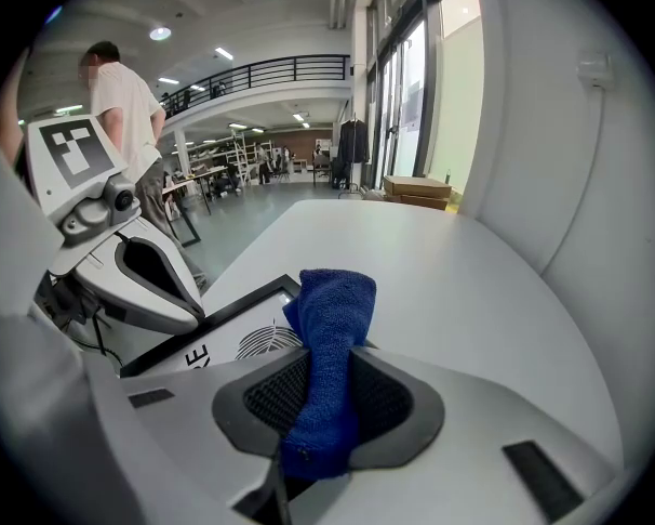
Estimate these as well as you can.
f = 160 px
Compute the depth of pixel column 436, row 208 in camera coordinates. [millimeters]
554 millimeters

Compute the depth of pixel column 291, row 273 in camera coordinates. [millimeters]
203 millimeters

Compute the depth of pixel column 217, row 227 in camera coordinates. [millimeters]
2344 millimeters

